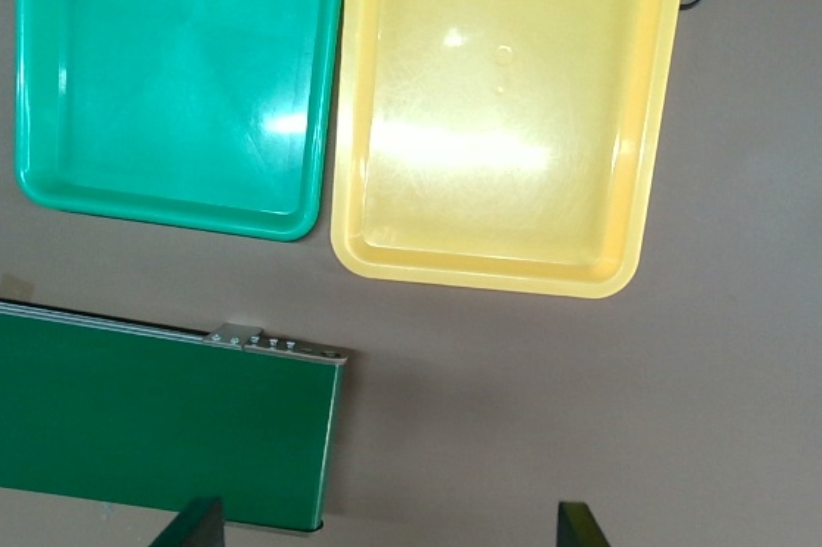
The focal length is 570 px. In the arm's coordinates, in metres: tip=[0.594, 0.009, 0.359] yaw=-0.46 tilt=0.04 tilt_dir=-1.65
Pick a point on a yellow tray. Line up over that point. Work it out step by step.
Yellow tray: at (506, 74)
Going straight down, the gripper lands at: (411, 313)
Gap right in the image ≈ 0.085 m
Gap up in the image ≈ 0.206 m
Image right, in the arm's axes = (cos(yaw), sin(yaw)) = (cos(-0.46), sin(-0.46)) = (0.896, -0.444)
Image up, in the arm's axes = (-sin(yaw), cos(yaw)) = (0.444, 0.896)
Move = gap right × image right + gap up × image up = 0.085 × (0.896, -0.444) + 0.206 × (0.444, 0.896) = (0.168, 0.147) m
Goal = tip + move = (0.594, 0.009) + (0.168, 0.147) = (0.762, 0.156) m
Length of the move = √(0.168² + 0.147²) = 0.223 m
Lined up before the move (within 0.02 m)? 0.223 ≥ 0.02, so no
